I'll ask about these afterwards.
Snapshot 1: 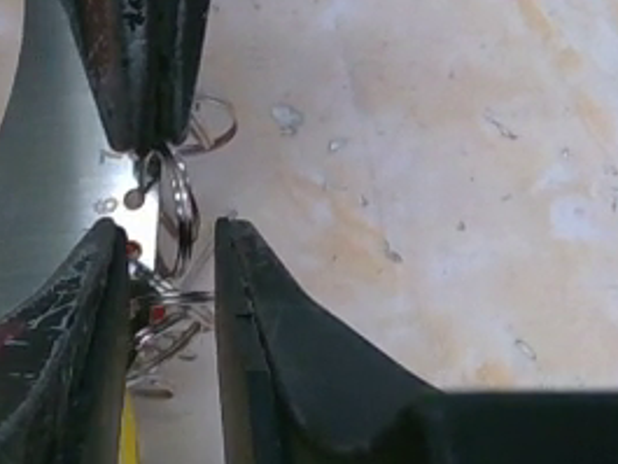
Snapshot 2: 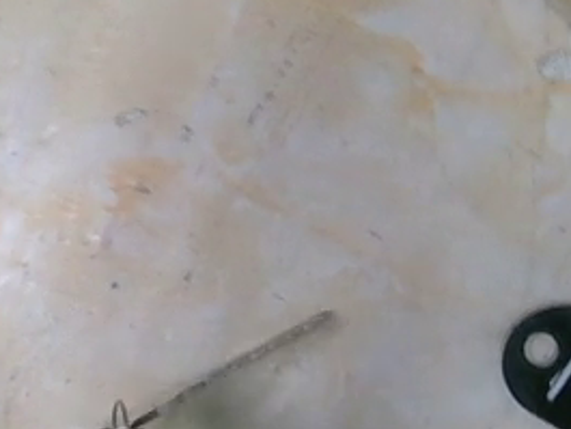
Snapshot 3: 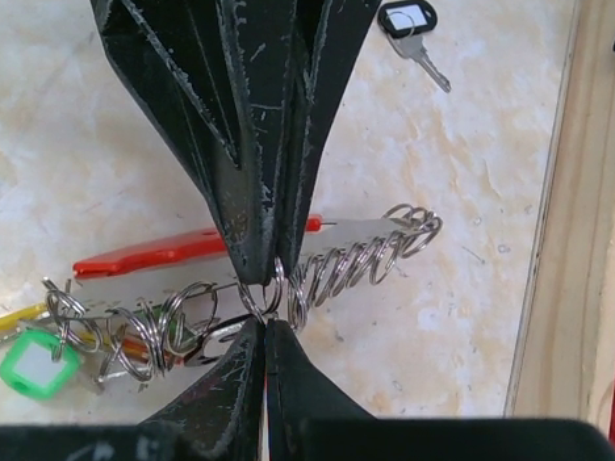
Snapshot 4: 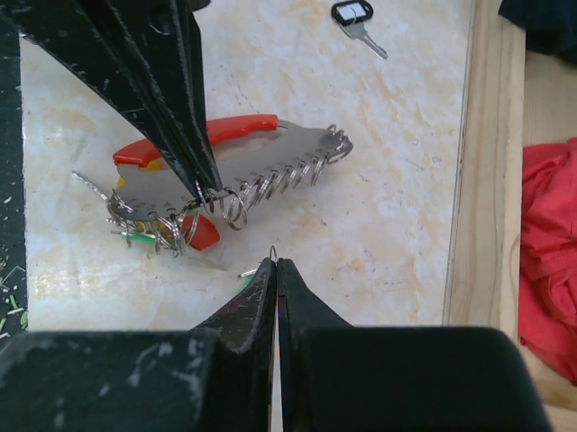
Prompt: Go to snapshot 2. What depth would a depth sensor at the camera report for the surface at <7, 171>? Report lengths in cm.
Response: about 18.8 cm

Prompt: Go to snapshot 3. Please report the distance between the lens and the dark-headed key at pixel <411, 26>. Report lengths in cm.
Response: about 32.2 cm

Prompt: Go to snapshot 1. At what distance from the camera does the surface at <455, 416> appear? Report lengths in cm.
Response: about 3.7 cm

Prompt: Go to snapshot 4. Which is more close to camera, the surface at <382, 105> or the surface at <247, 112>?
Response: the surface at <247, 112>

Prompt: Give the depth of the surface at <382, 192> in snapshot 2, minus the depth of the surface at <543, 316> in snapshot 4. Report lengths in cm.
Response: -10.1 cm

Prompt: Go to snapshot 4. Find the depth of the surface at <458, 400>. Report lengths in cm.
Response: about 3.0 cm

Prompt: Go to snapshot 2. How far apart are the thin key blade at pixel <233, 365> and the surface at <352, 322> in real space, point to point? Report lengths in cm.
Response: about 2.6 cm

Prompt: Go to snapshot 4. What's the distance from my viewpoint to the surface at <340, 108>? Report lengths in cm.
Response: about 29.2 cm

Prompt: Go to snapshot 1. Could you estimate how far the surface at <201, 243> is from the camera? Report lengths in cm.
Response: about 21.9 cm

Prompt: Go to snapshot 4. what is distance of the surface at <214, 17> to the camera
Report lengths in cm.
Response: about 27.1 cm

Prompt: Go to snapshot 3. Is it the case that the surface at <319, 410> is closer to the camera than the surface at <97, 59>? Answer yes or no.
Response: yes

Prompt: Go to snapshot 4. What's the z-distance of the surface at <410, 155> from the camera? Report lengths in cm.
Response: about 30.7 cm

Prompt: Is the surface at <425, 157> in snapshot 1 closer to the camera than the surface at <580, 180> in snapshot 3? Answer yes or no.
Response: yes

